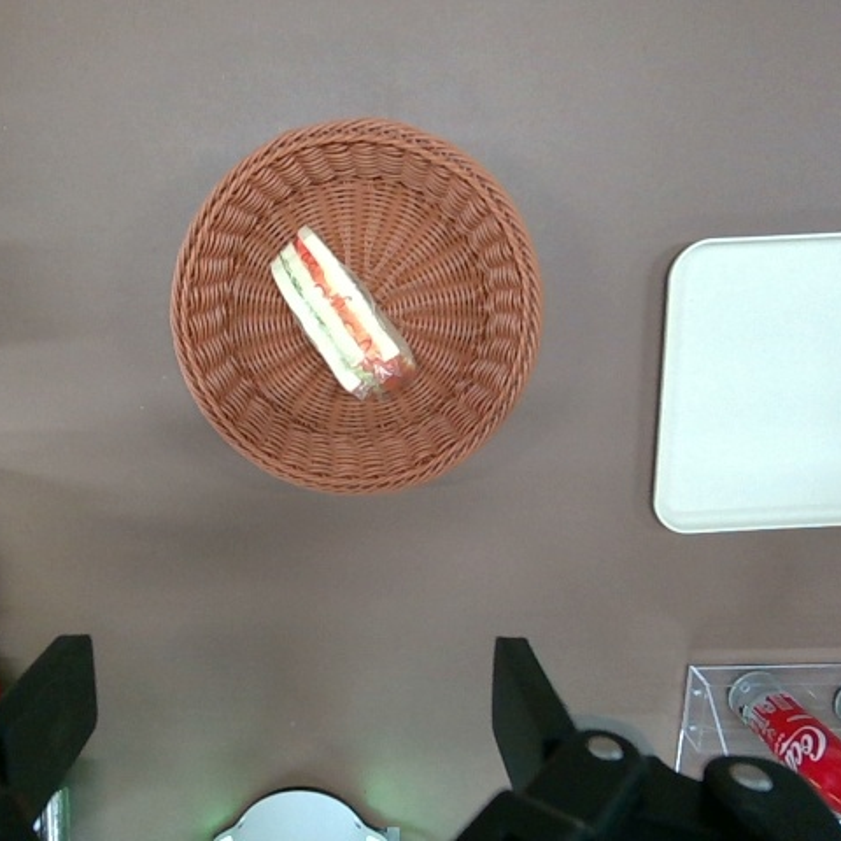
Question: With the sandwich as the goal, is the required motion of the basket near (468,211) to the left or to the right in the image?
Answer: Left.

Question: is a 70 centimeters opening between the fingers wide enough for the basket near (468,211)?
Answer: Yes.

